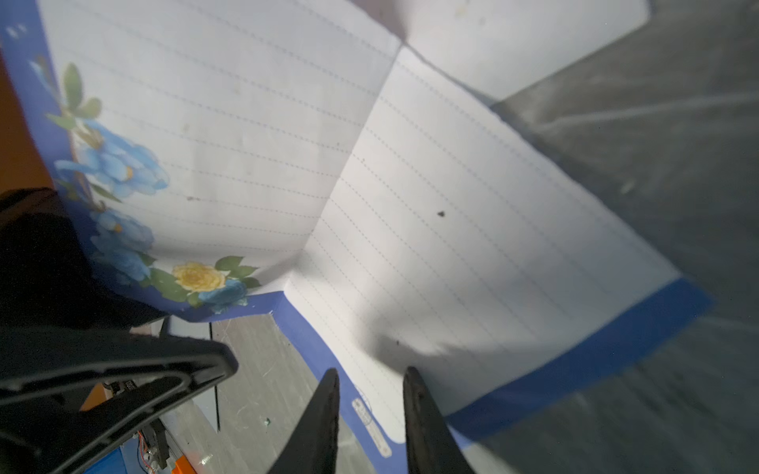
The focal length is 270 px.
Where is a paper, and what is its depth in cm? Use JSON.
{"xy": [278, 170], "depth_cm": 8.1}
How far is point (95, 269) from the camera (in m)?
0.093
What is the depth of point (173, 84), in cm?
6.2
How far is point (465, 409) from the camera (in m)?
0.088
